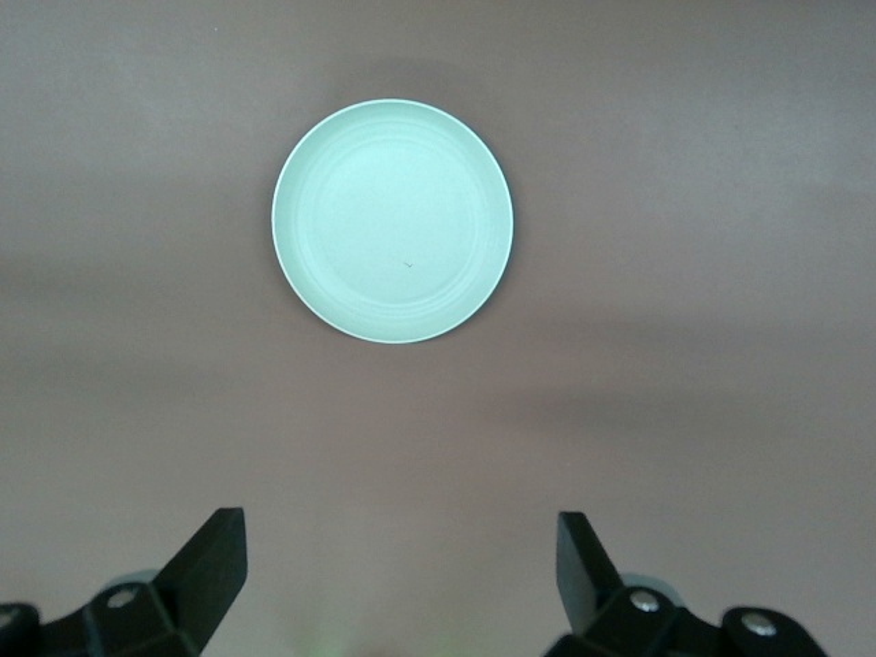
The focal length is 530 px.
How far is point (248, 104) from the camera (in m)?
0.49
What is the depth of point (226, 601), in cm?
13.8
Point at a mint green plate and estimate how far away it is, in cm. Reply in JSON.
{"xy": [393, 226], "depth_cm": 51.6}
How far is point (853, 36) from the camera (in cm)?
48.6
